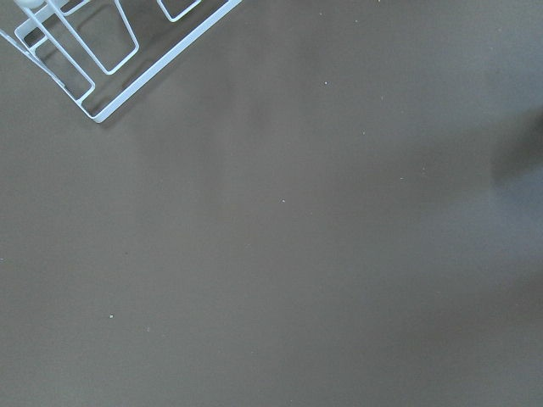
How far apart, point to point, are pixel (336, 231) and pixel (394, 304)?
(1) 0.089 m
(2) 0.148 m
1
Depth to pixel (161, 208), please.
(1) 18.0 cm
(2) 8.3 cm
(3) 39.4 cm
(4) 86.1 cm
3
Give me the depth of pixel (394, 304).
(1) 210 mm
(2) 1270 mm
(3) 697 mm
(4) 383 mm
4
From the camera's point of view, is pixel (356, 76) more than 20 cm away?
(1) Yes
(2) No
1
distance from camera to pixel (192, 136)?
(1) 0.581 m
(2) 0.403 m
2
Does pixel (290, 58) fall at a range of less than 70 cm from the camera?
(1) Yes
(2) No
1
